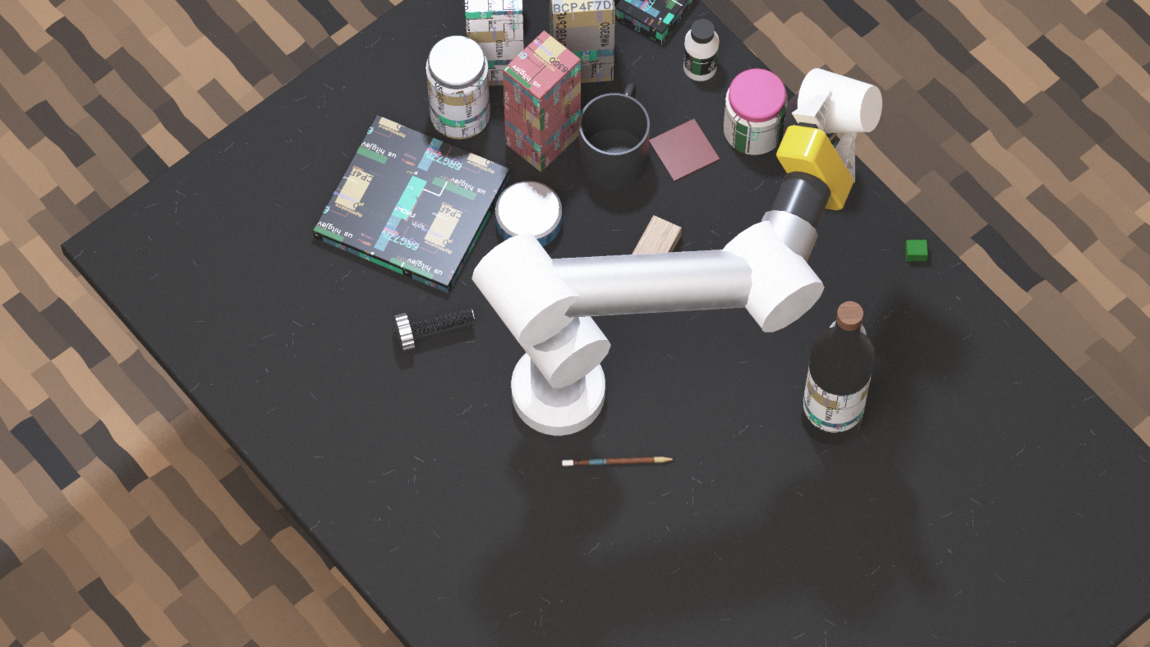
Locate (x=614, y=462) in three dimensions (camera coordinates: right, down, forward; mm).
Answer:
(48, 172, 3939)

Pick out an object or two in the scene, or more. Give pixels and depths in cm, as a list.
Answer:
- jar (755, 112): 404.5 cm
- can (529, 212): 405.6 cm

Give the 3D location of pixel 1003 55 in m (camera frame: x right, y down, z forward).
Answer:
(0.661, -0.414, 4.912)

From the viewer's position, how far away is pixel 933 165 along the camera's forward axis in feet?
15.844

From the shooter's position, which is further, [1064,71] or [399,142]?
[1064,71]

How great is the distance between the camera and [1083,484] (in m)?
3.932

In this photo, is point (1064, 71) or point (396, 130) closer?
point (396, 130)

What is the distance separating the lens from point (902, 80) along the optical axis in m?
4.893

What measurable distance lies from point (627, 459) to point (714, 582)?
0.191 metres

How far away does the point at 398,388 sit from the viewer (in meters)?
3.989

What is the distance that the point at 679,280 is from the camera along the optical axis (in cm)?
366.3

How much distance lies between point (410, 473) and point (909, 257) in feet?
2.279

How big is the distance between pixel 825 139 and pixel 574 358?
0.395 m

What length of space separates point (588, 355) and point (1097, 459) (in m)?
0.660

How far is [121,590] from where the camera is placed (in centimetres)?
453.5

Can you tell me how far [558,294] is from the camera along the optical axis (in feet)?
11.868

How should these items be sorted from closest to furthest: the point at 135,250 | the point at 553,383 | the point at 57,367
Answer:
the point at 553,383 → the point at 135,250 → the point at 57,367

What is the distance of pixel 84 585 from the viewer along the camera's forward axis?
4.539 meters
